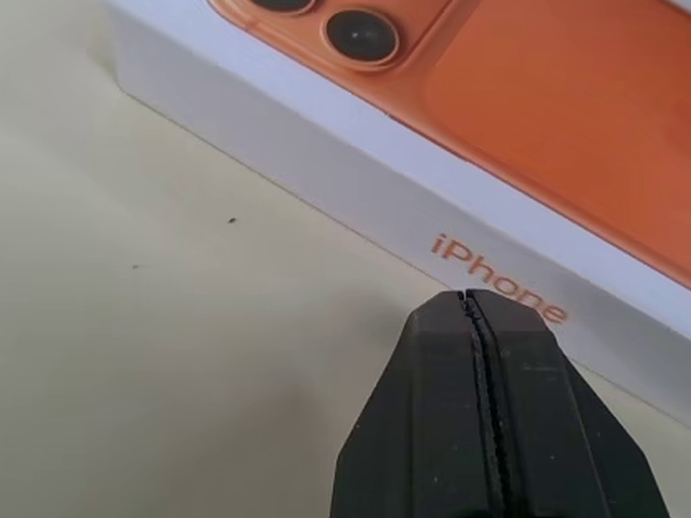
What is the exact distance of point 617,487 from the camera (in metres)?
0.059

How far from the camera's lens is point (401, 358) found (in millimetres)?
76

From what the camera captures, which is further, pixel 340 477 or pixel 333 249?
pixel 333 249

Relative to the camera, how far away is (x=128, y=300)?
11.0 centimetres

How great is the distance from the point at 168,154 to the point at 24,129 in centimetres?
2.6

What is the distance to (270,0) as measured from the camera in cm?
12.2

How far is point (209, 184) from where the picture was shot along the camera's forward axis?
124 millimetres

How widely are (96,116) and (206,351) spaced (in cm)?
5.5

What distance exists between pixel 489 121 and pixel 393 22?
0.028 m

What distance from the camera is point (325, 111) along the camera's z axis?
0.111 meters

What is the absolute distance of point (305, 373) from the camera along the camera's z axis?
110 mm

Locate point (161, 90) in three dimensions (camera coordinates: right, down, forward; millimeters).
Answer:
(-35, -33, 129)

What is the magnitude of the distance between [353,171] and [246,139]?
0.077ft

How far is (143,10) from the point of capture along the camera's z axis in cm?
11.8

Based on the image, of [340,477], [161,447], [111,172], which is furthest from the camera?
[111,172]

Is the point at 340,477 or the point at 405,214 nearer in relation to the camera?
the point at 340,477

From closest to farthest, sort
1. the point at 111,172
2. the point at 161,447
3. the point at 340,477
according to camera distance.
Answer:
the point at 340,477 < the point at 161,447 < the point at 111,172

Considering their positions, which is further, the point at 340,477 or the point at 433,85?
the point at 433,85

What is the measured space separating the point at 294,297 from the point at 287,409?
0.022 metres

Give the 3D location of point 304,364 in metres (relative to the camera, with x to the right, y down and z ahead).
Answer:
(-0.007, 0.018, 0.111)

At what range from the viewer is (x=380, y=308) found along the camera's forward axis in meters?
0.121

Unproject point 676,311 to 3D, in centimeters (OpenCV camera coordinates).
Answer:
(5.4, 0.9, 10.3)

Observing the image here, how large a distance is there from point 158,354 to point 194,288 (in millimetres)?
14
